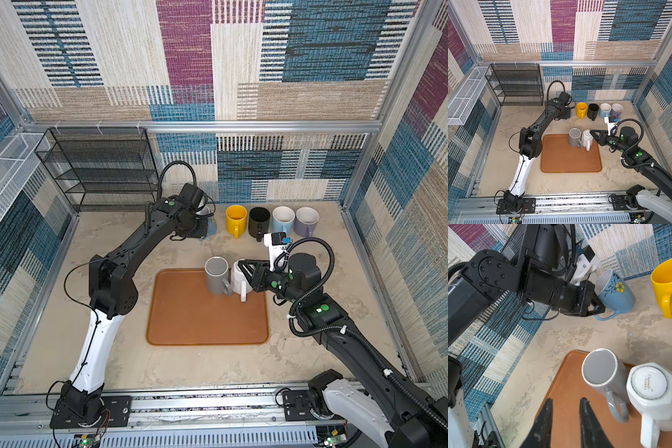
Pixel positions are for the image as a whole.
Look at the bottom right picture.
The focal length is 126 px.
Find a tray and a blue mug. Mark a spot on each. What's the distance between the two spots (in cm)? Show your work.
Tray: pixel (567, 375), depth ≈ 43.3 cm
Blue mug: pixel (616, 295), depth ≈ 30.7 cm
Gap across the image ≈ 24.9 cm
Depth gap = 43.3 − 30.7 = 12.6 cm
Straight-line distance = √(gap across the image² + depth gap²) = √(24.9² + 12.6²) = 27.9 cm
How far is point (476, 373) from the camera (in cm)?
66.3
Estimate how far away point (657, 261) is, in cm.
44.1
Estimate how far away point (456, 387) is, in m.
0.286
